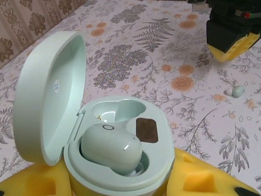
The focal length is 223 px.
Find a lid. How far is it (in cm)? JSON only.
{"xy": [50, 105], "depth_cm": 8.4}
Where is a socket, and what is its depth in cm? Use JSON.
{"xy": [115, 111], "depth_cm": 11.0}
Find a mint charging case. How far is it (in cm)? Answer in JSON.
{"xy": [158, 158], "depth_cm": 7.3}
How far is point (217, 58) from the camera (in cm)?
36.0
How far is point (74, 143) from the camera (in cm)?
7.8
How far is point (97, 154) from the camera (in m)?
0.07
